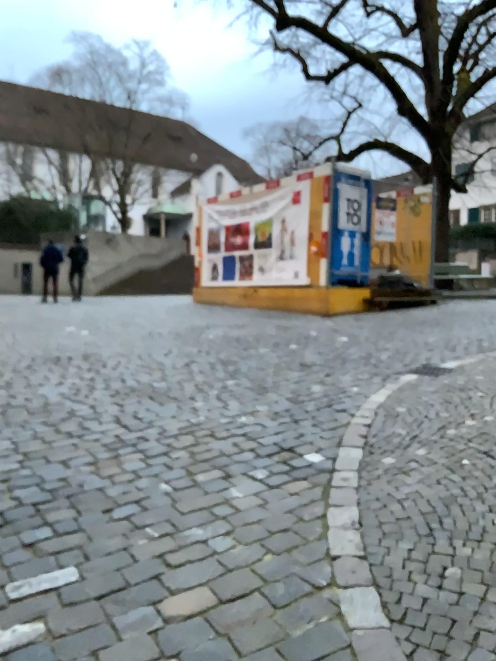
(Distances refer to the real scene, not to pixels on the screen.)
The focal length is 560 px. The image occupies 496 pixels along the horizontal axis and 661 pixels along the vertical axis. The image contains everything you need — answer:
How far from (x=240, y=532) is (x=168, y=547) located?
13.8 inches

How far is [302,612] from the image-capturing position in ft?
6.67

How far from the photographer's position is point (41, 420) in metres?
4.19

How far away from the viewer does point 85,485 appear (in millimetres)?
3055

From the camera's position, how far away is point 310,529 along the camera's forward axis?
2629mm

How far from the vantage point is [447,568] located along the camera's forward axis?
7.43 ft

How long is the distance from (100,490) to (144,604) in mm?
1046

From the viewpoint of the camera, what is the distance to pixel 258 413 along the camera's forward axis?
440 centimetres

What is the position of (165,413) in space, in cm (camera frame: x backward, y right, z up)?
(-440, -65, -71)

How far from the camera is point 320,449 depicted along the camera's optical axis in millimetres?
3623

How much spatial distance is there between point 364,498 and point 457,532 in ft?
1.68

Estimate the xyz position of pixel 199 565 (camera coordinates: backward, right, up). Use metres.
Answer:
(-2.30, -0.20, -1.00)

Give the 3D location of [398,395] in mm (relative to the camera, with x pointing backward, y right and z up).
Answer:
(-4746, 1287, -613)

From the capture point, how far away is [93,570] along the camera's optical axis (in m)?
2.25

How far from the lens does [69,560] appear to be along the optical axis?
7.60 feet

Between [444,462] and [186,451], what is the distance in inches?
62.5

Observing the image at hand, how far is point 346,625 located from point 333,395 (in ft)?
9.66
